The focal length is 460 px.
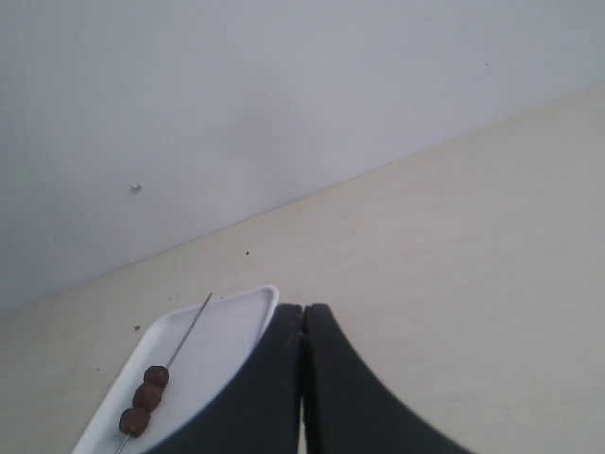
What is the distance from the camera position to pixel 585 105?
1.880 feet

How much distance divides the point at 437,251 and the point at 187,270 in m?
0.390

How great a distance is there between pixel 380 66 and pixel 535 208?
27.7 cm

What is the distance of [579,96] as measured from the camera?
23.55 inches

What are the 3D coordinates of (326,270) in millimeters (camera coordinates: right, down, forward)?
(29, 69, 528)

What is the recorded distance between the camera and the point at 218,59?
62.7 centimetres

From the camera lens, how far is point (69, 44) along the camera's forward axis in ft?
2.080

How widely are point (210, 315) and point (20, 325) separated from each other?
18.89 inches

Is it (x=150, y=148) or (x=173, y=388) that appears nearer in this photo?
(x=173, y=388)

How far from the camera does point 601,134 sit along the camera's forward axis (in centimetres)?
50.6

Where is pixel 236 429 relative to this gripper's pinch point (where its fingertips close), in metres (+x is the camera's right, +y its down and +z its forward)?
(-0.009, -0.001, -0.054)

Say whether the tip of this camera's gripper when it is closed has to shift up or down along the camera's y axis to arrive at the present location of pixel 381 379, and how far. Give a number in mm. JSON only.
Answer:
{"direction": "down", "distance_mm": 101}

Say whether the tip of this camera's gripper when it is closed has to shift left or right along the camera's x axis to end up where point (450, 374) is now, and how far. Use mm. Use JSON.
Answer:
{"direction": "right", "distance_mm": 109}

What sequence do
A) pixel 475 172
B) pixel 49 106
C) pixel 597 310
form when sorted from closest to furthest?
pixel 597 310 < pixel 475 172 < pixel 49 106

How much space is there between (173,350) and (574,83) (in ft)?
1.967

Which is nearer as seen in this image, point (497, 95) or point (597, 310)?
point (597, 310)

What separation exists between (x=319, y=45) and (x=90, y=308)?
1.769 feet

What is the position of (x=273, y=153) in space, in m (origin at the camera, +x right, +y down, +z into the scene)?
(-0.041, -0.083, 0.694)

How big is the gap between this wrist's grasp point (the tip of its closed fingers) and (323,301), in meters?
0.368

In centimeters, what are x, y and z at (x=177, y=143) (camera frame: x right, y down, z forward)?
(-18.6, -9.9, 69.8)

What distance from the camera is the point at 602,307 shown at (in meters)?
0.329

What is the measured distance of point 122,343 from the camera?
1.983 feet

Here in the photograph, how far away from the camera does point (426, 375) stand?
1.145 feet

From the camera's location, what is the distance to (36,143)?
717mm

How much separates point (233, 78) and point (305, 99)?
0.102 m

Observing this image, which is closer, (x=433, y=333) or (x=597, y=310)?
(x=597, y=310)

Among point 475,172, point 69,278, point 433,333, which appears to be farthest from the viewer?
point 69,278
